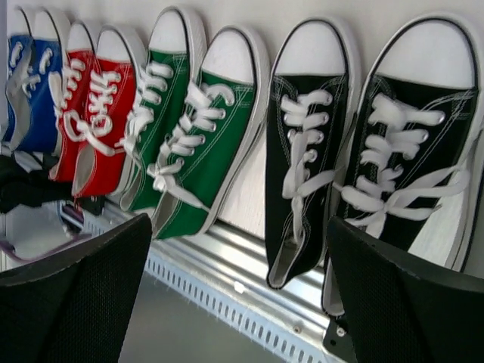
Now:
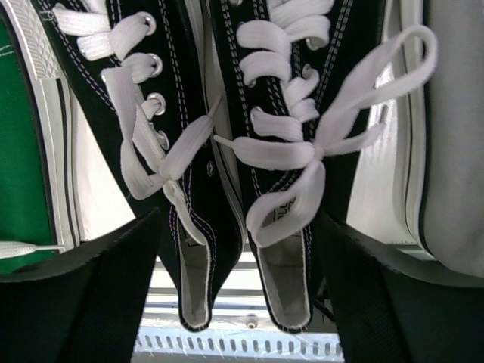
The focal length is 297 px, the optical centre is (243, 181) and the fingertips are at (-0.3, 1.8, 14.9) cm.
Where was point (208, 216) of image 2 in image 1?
[310, 224]
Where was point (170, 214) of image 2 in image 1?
[288, 216]
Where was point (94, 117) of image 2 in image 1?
[271, 149]
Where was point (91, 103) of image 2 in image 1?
[274, 143]
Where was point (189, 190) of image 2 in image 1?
[307, 205]
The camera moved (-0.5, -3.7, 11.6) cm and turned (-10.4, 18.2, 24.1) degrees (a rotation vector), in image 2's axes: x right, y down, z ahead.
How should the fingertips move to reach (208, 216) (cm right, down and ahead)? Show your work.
Same point in image 1: (310, 224)
Lens distortion: small
With the camera's turn undone = (310, 224) rotated by (10.4, -18.2, -24.1) degrees = (217, 160)
Disparity in y = 160 − 216 = -56 px
Pixels from centre = 160 − 181 = -21 px
Depth = (focal length × move down − pixels from centre × move ahead) ÷ disparity = (297 × (-3.7) − (-21) × 11.6) ÷ (-56) = (-1098.9 − (-243.6)) ÷ (-56) = -855.3 ÷ (-56) = 15.3 cm
Right of the camera = (x − centre x) × depth ÷ focal length = (208 − 243) × 15.3 ÷ 297 = -1.8 cm
Down from the camera = (y − centre y) × depth ÷ focal length = (216 − 181) × 15.3 ÷ 297 = 1.8 cm
From the fingertips = (right, down, depth) − fingertips = (-1.8, 1.8, 15.3) − (-0.3, 1.8, 14.9) = (-1.5, 0.0, 0.4) cm
If I closed now, would that point be between the fingertips? yes
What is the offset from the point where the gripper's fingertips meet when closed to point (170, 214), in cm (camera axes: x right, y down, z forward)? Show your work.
Same point in image 1: (288, 216)
Lens distortion: small
With the camera's turn undone = (288, 216) rotated by (10.4, -18.2, -24.1) degrees = (194, 161)
Disparity in y = 161 − 214 = -53 px
Pixels from centre = 161 − 181 = -20 px
Depth = (focal length × move down − pixels from centre × move ahead) ÷ disparity = (297 × (-3.7) − (-20) × 11.6) ÷ (-53) = (-1098.9 − (-232)) ÷ (-53) = -866.9 ÷ (-53) = 16.4 cm
Right of the camera = (x − centre x) × depth ÷ focal length = (170 − 243) × 16.4 ÷ 297 = -4.0 cm
Down from the camera = (y − centre y) × depth ÷ focal length = (214 − 181) × 16.4 ÷ 297 = 1.8 cm
From the fingertips = (right, down, depth) − fingertips = (-4.0, 1.8, 16.4) − (-0.3, 1.8, 14.9) = (-3.7, 0.0, 1.5) cm
If I closed now, would that point be between the fingertips? maybe
